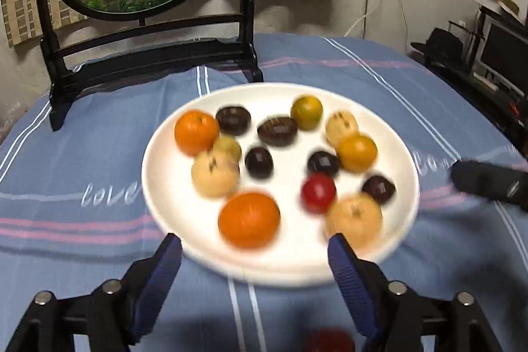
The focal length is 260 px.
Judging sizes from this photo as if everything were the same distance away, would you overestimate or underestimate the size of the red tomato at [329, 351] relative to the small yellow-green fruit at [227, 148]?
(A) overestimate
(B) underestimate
A
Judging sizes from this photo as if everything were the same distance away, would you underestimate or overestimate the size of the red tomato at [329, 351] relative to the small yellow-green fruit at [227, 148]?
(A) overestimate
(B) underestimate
A
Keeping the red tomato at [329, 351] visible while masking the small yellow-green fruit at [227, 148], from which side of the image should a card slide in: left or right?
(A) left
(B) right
A
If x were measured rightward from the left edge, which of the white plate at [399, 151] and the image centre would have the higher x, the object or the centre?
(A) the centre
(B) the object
B
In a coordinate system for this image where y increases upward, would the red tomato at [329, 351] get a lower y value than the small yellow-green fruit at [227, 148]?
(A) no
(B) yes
B
